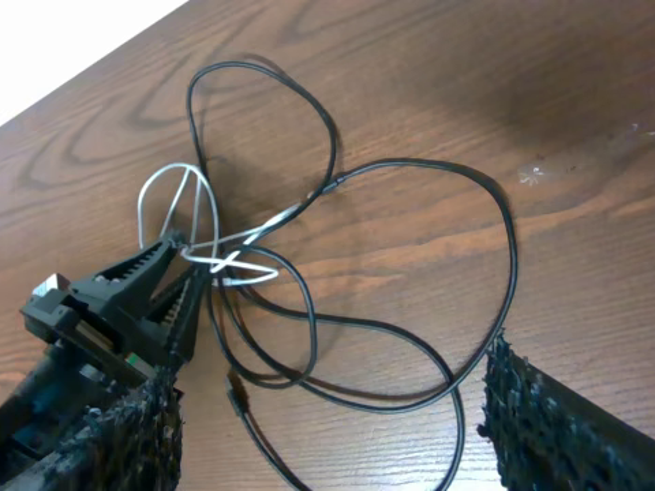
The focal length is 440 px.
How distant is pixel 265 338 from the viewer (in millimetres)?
375

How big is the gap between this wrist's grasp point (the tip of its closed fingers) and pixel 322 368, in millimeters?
263

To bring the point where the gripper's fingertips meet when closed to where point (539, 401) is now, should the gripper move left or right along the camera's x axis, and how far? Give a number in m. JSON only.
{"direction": "right", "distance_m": 0.040}

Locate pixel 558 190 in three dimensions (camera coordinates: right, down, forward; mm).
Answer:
(154, -37, 297)

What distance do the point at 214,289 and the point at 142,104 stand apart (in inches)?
9.04

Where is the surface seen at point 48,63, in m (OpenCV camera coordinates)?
(-0.329, -0.215, 0.509)

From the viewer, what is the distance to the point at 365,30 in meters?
0.372

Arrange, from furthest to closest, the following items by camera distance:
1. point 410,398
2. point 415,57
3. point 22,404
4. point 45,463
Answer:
1. point 415,57
2. point 410,398
3. point 22,404
4. point 45,463

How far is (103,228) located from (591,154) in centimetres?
45.9

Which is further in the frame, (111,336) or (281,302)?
(281,302)

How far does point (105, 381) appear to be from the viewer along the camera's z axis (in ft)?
0.819

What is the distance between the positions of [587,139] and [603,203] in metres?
0.044

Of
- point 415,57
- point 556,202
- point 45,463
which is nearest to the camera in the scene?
point 45,463

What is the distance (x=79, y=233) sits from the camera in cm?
49.1

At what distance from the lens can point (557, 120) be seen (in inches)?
11.88

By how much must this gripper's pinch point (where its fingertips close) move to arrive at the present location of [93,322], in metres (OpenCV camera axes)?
(-0.134, 0.011, 0.160)

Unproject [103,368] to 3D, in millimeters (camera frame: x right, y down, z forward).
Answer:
(-128, 71, 249)

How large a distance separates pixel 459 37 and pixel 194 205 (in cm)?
27.2

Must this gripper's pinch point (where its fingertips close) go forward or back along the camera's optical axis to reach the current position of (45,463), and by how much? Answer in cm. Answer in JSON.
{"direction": "back", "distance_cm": 3.5}

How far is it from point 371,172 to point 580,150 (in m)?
0.145

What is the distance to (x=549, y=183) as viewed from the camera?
0.299 meters

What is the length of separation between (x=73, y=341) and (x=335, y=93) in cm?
27.2

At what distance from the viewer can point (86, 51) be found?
50.3 cm

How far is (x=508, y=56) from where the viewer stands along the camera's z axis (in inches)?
12.63

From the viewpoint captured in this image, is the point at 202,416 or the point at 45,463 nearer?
the point at 45,463

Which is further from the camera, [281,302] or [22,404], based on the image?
[281,302]

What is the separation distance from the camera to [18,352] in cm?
51.0
